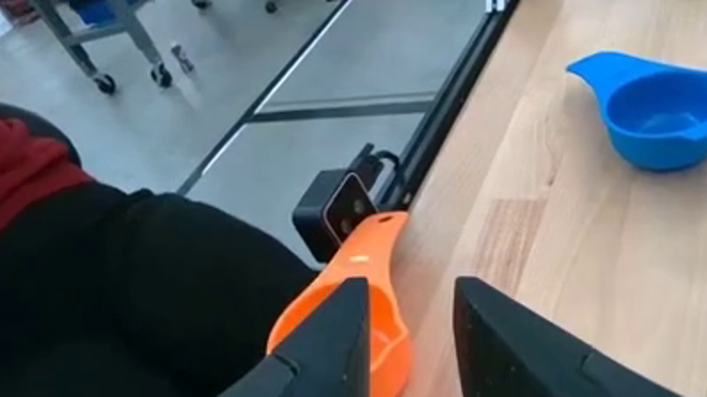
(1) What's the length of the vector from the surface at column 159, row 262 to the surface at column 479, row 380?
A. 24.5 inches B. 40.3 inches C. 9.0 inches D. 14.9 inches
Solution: A
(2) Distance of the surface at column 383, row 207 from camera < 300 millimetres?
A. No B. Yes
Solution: A
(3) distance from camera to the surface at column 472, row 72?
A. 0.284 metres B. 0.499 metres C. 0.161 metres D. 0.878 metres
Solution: B
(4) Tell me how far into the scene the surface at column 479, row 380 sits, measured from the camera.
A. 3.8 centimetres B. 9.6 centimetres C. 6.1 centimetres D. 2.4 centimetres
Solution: B
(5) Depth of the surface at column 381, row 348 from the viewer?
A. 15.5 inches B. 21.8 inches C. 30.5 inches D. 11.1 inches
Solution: D
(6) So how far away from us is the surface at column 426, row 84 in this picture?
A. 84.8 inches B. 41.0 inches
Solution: A
